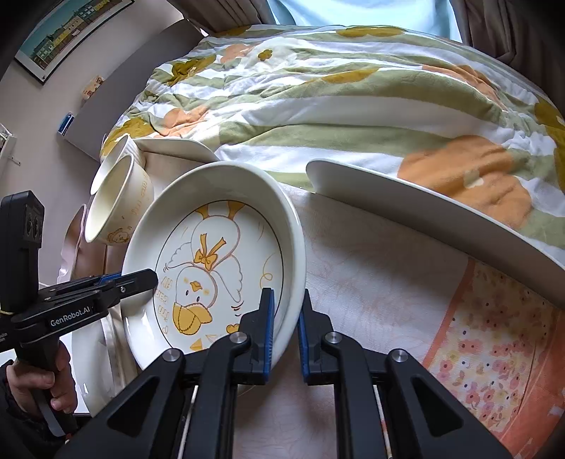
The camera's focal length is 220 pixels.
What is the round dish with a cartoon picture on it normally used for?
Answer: Serving food
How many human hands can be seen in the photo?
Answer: One
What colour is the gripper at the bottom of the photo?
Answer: The gripper is black.
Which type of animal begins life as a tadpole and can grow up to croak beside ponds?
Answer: A frog
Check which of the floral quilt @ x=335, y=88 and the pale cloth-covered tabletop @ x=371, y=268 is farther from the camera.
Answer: the floral quilt
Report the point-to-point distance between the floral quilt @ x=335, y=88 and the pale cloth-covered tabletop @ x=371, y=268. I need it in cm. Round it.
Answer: 39 centimetres
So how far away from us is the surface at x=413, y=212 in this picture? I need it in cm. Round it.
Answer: 10 centimetres
